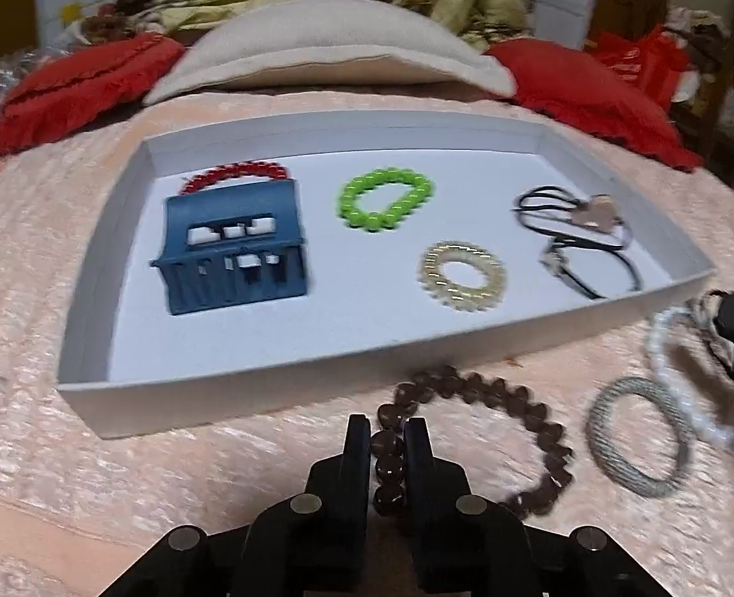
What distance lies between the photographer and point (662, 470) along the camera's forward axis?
0.378 ft

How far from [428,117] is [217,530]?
300 mm

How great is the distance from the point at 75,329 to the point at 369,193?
178mm

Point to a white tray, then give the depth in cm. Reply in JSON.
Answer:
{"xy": [324, 380], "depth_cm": 12.1}

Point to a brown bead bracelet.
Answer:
[517, 404]

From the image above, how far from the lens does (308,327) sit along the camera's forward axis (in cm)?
15.7

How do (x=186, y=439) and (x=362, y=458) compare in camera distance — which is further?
(x=186, y=439)

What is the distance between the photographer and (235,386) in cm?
11.0

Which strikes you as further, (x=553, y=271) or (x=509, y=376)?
(x=553, y=271)

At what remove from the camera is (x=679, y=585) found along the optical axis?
79 mm

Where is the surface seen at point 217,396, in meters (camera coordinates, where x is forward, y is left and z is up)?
(0.111, 0.046, -0.029)

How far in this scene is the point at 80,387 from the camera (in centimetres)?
9.3

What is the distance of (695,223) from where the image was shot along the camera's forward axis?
29.7 cm

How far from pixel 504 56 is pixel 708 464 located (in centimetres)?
61.8

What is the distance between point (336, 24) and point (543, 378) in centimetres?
44.4

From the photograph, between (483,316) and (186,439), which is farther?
(483,316)

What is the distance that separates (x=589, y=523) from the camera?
0.102 m

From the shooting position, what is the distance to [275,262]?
0.157 meters

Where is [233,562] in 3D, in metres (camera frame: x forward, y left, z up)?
(0.060, 0.026, -0.050)
